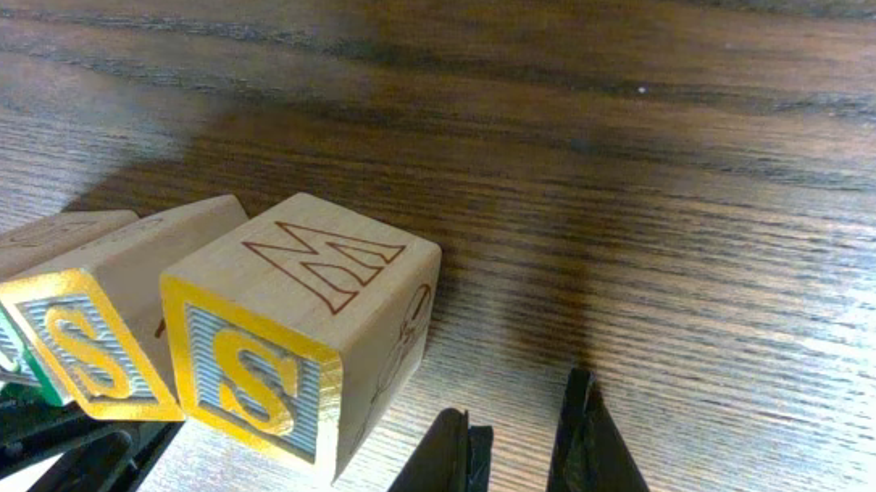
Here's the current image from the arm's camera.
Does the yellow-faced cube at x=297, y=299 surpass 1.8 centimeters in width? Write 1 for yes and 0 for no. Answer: 1
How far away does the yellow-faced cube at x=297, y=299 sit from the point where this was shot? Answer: Looks like 0.072 meters.
